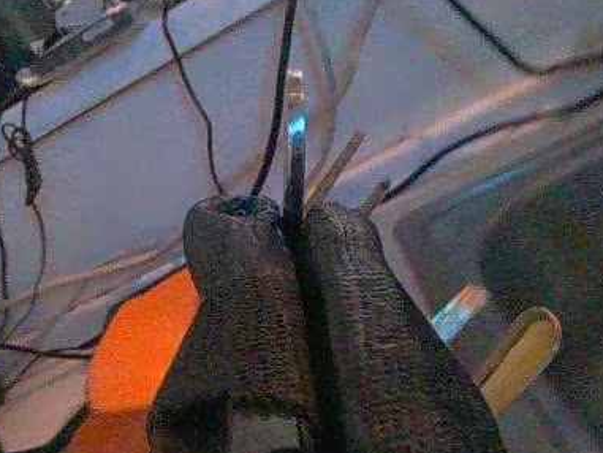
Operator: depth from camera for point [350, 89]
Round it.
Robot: Its depth is about 54 centimetres.
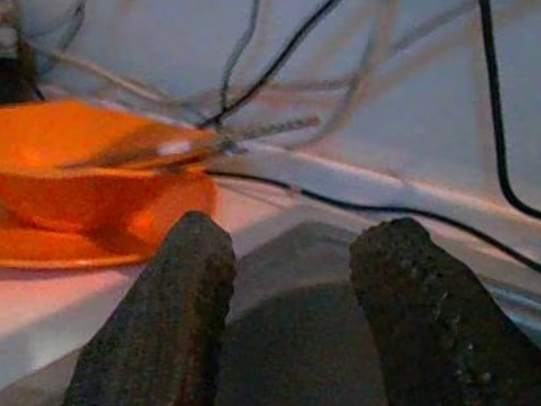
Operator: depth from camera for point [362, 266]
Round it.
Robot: Its depth is about 10 centimetres.
